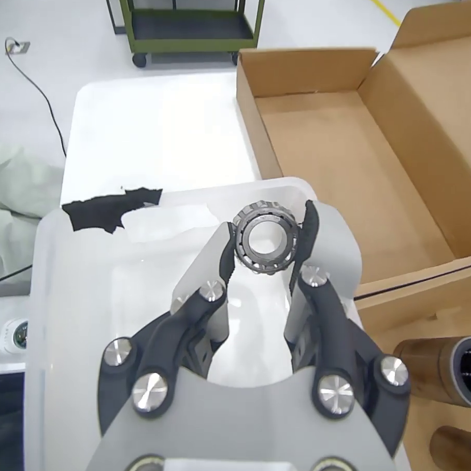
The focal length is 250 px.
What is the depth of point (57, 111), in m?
1.052
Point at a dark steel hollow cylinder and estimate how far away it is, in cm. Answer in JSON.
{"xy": [452, 370], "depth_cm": 16.3}
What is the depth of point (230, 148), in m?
0.324
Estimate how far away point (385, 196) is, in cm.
30.7
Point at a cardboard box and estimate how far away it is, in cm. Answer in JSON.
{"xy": [454, 150], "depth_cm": 27.2}
